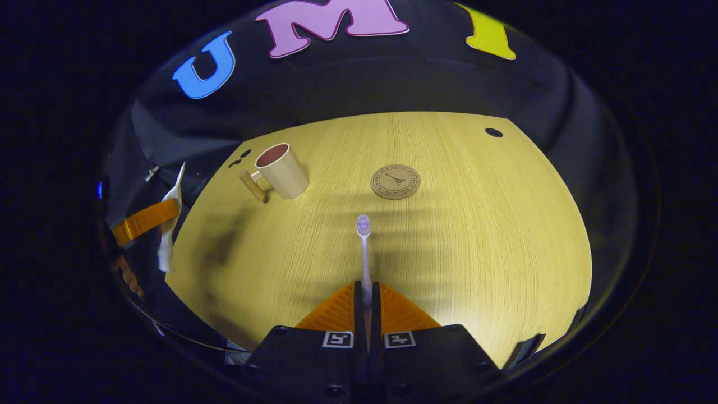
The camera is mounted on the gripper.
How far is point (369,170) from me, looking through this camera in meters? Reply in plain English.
That's 0.369 m.
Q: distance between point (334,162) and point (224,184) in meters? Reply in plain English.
~0.394 m
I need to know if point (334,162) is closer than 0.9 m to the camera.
yes
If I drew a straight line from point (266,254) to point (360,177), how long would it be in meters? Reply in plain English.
approx 0.248 m
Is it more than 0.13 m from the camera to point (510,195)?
yes
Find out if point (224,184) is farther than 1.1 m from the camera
no
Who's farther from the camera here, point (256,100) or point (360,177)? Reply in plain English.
Point (256,100) sits farther back.
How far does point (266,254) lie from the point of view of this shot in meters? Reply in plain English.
0.286 m.
